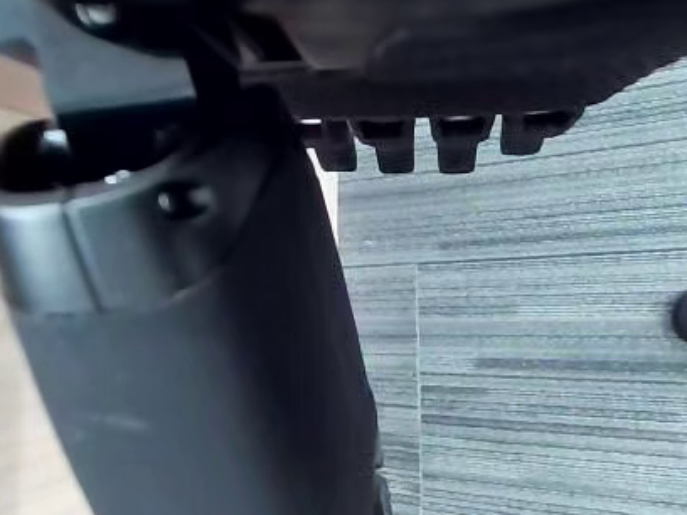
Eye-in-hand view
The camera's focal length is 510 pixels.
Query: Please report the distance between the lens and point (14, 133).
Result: 6.3 cm.
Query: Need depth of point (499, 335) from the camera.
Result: 59.9 cm.
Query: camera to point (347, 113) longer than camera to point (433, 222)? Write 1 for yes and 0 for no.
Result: 0
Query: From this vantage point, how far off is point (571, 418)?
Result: 55.3 cm.
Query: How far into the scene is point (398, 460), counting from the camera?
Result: 64.6 cm.
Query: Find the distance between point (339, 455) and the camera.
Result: 7.2 cm.
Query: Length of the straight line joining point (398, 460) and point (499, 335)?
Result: 20.5 cm.
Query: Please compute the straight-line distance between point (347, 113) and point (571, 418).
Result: 57.5 cm.
